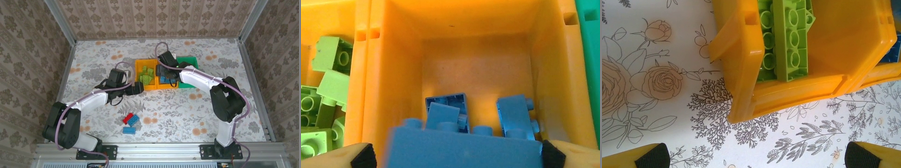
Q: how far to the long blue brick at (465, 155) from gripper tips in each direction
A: right by 0.003 m, down by 0.002 m, back by 0.000 m
